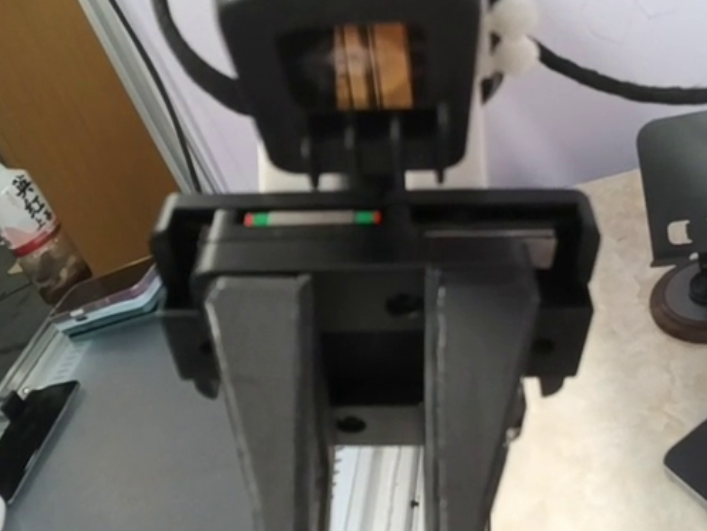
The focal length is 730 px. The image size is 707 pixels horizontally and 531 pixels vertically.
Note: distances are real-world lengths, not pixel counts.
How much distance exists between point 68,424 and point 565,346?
2.081 feet

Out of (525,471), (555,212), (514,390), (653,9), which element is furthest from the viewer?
(653,9)

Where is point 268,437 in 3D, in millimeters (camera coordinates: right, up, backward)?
(-16, -31, -130)

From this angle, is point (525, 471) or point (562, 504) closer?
point (562, 504)

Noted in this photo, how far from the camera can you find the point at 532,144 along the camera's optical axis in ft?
2.40

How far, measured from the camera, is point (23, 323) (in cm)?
307.7

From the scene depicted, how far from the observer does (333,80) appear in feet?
0.34

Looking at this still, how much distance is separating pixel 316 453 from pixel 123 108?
4.525 feet

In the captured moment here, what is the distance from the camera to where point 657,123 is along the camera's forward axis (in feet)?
1.49

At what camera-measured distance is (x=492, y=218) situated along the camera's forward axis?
15.9 cm

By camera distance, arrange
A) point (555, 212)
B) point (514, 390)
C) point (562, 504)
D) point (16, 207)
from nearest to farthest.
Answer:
point (514, 390)
point (555, 212)
point (562, 504)
point (16, 207)

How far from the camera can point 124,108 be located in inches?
54.86

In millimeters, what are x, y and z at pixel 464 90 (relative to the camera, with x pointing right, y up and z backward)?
(17, 26, -106)

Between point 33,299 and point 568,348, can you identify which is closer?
point 568,348

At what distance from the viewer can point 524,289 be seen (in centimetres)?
13.7

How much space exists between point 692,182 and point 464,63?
405mm

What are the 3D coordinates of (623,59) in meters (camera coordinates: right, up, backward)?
(0.263, 0.201, -0.666)

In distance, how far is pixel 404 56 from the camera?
99mm

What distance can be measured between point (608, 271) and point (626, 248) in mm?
31

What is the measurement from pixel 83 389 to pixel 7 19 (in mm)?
940

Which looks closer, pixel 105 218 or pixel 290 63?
pixel 290 63

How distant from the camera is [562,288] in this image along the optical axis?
6.50 inches

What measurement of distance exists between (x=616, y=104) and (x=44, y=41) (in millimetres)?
1119
